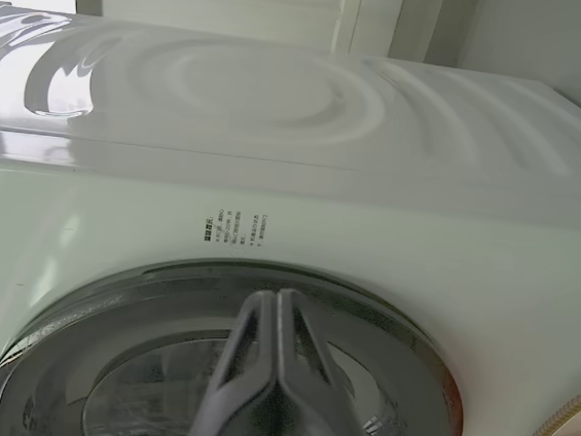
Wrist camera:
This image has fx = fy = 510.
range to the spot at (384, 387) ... 46.1 cm
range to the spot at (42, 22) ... 64.6 cm
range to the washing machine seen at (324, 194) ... 37.4 cm
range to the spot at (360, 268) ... 40.8 cm
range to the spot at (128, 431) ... 52.7 cm
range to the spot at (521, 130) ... 54.3 cm
